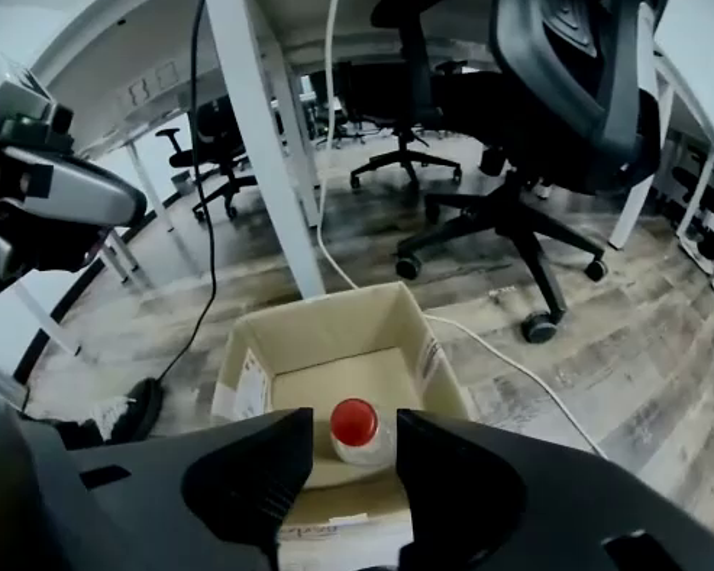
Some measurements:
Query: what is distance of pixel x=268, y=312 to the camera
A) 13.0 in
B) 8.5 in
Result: A) 13.0 in
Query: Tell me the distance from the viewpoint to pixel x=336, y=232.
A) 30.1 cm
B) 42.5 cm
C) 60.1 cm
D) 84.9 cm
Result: D) 84.9 cm
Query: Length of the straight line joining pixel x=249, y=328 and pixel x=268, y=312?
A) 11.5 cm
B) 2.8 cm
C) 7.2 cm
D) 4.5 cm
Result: D) 4.5 cm
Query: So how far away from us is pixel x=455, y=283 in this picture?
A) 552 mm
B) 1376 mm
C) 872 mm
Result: A) 552 mm
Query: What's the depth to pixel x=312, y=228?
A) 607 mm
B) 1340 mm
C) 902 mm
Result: C) 902 mm
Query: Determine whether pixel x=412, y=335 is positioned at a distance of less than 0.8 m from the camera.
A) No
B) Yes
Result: B) Yes
